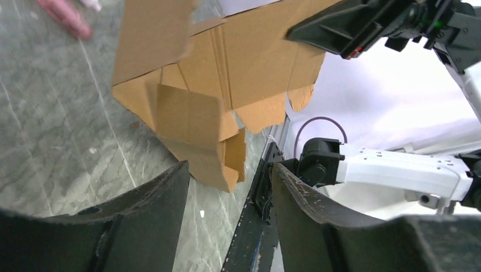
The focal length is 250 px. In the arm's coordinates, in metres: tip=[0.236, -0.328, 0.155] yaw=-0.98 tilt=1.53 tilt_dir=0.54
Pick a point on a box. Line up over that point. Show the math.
Box: pixel (243, 66)
Where the gripper would land: (97, 209)
Error right in the image ≈ 0.046 m
Error up in the image ≈ 0.157 m
Image right, in the arm's axes = (cos(yaw), sin(yaw)) = (cos(-0.98), sin(-0.98)) = (0.557, -0.830)
Image up, in the arm's axes = (-sin(yaw), cos(yaw)) = (0.830, 0.557)
Move = error right × image right + error up × image up = 0.046 × (0.557, -0.830) + 0.157 × (0.830, 0.557) = (0.156, 0.049) m
Target = tip + move = (0.236, -0.328) + (0.156, 0.049) = (0.392, -0.279) m
Length of the move = √(0.156² + 0.049²) = 0.164 m
Lined up before moving (within 0.02 m)? 0.164 ≥ 0.02, so no
